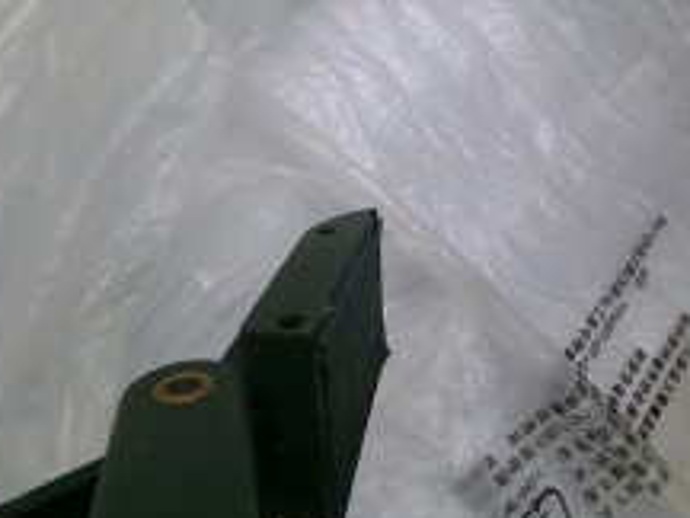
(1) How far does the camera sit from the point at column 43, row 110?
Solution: 14.4 cm
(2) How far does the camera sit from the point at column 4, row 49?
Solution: 14.5 cm
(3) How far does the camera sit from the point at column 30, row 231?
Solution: 13.6 cm
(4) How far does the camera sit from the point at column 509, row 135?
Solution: 17.2 cm
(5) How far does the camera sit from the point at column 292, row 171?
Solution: 15.4 cm
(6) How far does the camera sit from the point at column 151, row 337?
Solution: 13.5 cm
